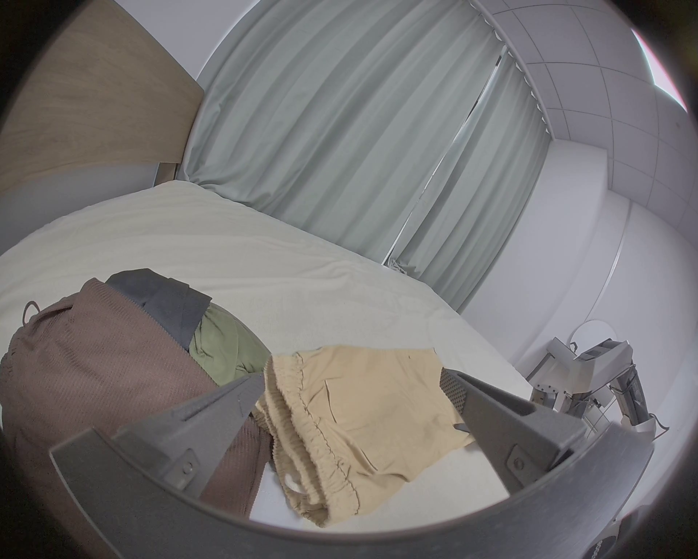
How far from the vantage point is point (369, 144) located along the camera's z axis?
0.957 m

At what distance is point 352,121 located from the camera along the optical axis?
0.858 meters

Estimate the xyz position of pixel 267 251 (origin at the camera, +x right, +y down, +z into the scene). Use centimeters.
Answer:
(-25.1, -8.6, 55.2)

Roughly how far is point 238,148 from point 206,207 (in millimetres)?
428

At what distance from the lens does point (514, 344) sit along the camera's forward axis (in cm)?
155.1

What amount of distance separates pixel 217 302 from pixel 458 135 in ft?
5.568

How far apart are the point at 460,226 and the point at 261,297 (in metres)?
1.691

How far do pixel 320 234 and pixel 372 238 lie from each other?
0.369 meters

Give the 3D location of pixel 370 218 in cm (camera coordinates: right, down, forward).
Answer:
(14.7, -41.0, 122.3)

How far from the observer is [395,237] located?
1.350 meters

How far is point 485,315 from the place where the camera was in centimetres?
180.9

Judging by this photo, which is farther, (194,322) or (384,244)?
(384,244)

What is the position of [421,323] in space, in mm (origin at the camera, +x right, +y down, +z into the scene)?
(283, 170, 695)

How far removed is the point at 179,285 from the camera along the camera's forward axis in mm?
200

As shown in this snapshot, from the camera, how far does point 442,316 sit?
0.962m

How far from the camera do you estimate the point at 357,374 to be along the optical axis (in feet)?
0.894

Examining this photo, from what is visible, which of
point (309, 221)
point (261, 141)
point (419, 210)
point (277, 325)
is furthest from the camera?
point (419, 210)

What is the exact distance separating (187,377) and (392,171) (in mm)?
1297

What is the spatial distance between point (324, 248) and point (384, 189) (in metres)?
0.575

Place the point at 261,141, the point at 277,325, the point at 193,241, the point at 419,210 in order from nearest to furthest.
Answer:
1. the point at 277,325
2. the point at 193,241
3. the point at 261,141
4. the point at 419,210

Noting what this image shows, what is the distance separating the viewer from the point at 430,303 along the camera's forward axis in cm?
108.8

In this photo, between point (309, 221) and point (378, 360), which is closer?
point (378, 360)
